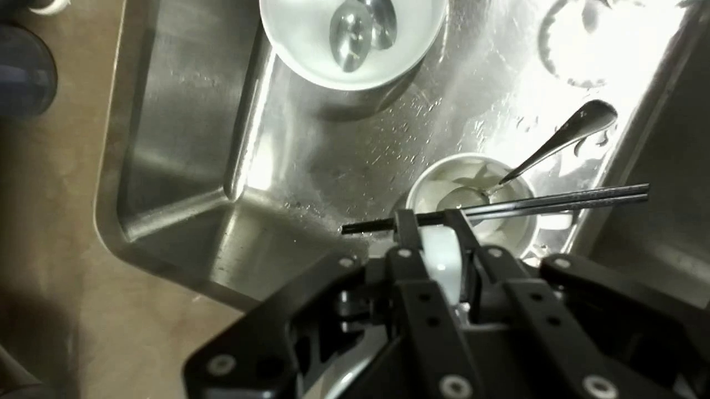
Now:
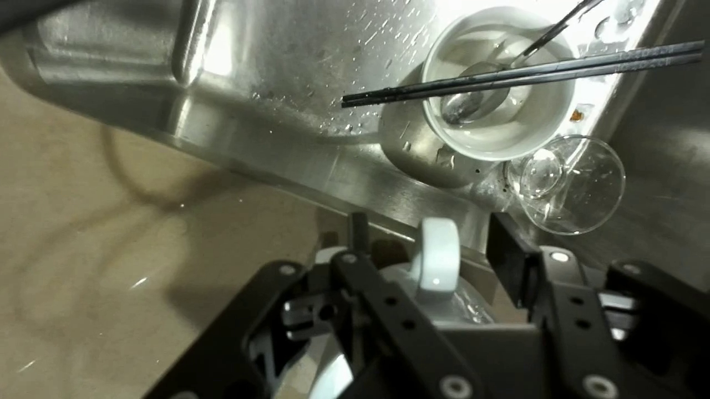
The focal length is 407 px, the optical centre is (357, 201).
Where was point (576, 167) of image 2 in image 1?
hidden
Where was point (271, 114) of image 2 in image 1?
[298, 221]
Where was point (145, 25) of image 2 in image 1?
[201, 168]
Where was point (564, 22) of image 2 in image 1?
[520, 169]
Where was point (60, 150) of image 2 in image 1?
[136, 294]
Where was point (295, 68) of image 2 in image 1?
[317, 184]
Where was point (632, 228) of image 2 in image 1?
hidden
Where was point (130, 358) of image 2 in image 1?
out of view
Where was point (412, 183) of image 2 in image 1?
hidden
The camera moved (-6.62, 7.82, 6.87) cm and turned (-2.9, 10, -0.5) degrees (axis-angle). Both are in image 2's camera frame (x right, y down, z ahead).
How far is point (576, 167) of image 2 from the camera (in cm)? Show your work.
Match in image 1: hidden, so can't triangulate
Depth ≈ 36.3 cm
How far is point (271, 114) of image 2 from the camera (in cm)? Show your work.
Match in image 1: (298, 221)
Lens distortion: small
With the camera's turn undone = (298, 221) rotated by (2.9, -10, 0.5) degrees = (223, 200)
Shift in y = 200 − 114 = 86 px
Pixels from centre = 200 − 201 = -1 px
Depth = (focal length × move down − pixels from centre × move ahead) / shift = (407 × 7.82 − (-1) × 6.87) / 86 = (3182.74 − (-6.87)) / 86 = 3189.61 / 86 = 37.1 cm
